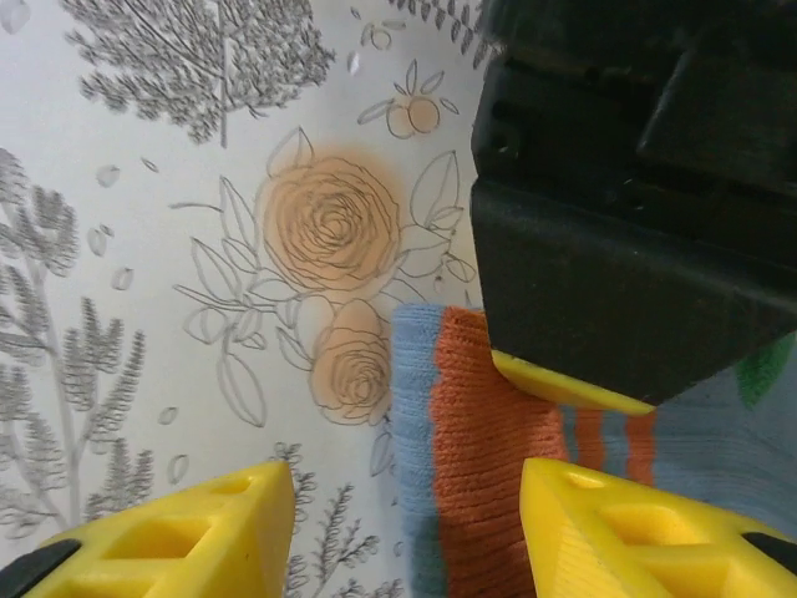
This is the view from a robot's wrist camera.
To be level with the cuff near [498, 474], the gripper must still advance 0.03 metres.
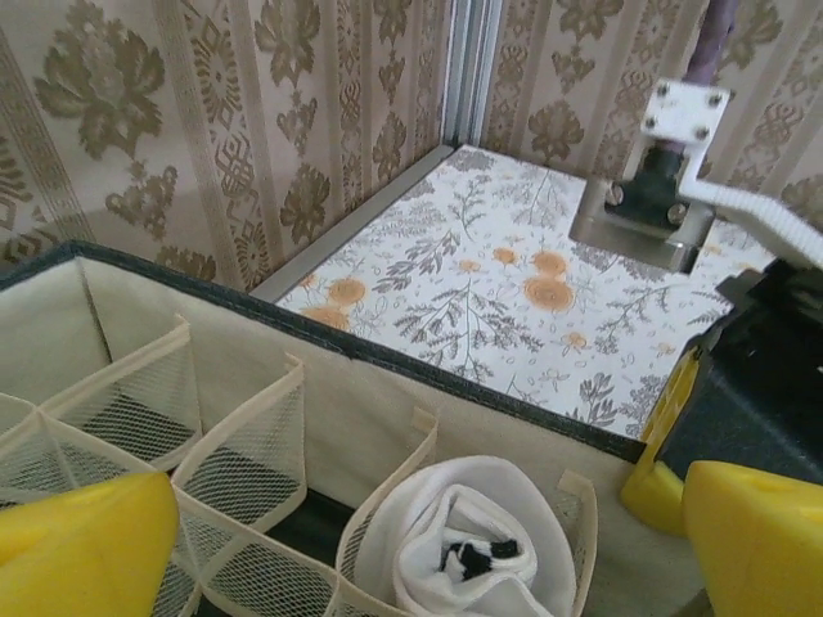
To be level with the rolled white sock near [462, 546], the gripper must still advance 0.04 metres.
